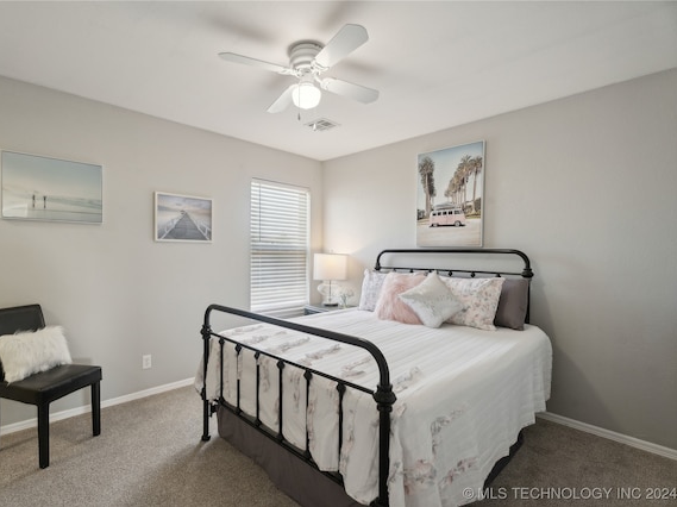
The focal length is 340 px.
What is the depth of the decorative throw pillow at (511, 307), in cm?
261.5
